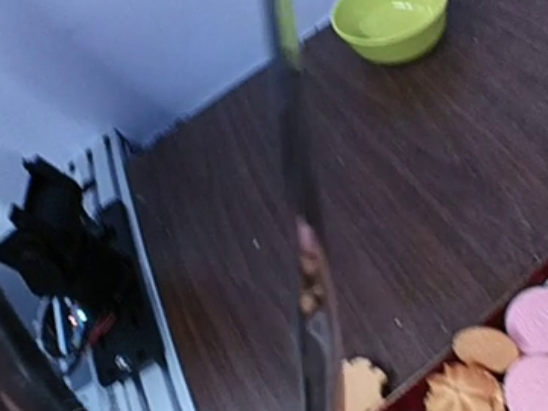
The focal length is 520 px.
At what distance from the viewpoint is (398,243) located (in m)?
0.37

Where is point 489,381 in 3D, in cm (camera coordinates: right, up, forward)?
(12.6, -10.7, 27.6)

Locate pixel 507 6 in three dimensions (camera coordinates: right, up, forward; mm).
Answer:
(227, 195, 442)

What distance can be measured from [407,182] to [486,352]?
15.8 centimetres

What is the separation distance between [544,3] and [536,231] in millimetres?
249

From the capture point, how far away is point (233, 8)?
56.5cm

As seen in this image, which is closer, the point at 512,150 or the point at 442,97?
the point at 512,150

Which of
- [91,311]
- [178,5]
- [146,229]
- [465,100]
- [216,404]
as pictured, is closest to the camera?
[216,404]

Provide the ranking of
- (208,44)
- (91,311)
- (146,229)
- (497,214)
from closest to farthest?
(497,214), (91,311), (146,229), (208,44)

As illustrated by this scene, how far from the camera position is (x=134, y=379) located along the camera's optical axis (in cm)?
41.6

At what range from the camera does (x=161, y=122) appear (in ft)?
2.09

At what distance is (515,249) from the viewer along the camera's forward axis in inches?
12.91

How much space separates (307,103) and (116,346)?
11.38 inches

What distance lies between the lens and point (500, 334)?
0.27m

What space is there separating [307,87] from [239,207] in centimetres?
14.2

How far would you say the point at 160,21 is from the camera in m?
0.55

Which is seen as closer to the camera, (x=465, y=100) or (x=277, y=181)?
(x=465, y=100)

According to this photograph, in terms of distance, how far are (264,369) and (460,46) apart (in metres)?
0.33

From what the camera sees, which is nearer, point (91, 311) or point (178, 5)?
point (91, 311)

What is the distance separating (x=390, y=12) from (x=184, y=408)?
413 mm

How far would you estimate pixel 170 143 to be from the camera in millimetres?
555

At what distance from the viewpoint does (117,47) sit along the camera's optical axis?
1.802 feet

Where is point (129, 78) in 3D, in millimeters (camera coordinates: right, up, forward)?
(-172, 148, 580)
